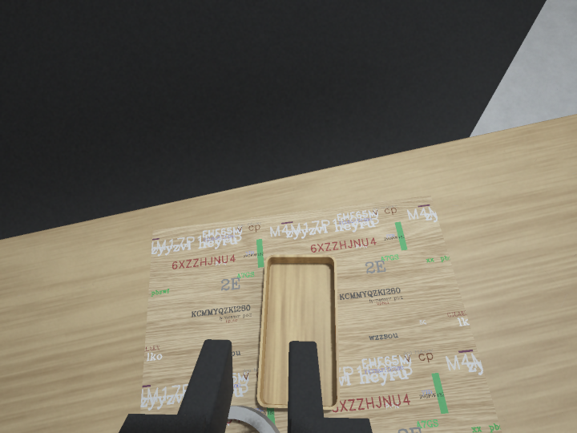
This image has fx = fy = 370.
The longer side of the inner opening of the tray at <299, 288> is 133 millimeters.
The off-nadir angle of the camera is 26 degrees.
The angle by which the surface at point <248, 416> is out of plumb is 90 degrees.
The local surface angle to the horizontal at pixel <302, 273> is 0 degrees.
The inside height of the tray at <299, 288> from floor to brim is 20 millimeters.
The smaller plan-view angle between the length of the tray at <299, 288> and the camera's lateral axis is 88 degrees.
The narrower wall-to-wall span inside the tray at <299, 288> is 67 millimeters.
